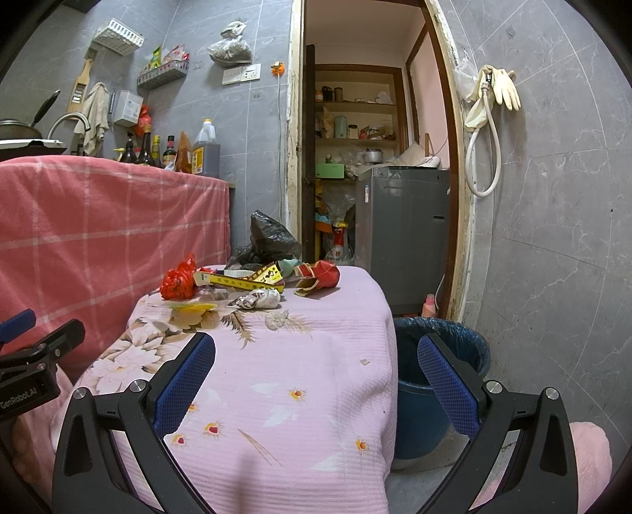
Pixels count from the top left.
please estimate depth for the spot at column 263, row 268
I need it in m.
Measured from the camera, the spot at column 263, row 268 is 0.41 m away.
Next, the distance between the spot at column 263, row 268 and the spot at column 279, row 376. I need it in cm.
As the crow flies, the spot at column 263, row 268 to the spot at column 279, row 376 is 22 cm.
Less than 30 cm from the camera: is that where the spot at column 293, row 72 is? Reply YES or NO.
NO
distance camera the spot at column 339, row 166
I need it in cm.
From the lens, the spot at column 339, row 166 is about 188 cm away.
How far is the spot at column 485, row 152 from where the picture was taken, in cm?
The depth of the spot at column 485, row 152 is 73 cm.
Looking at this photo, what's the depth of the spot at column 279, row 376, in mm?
The camera sees the spot at column 279, row 376 at a depth of 215 mm.
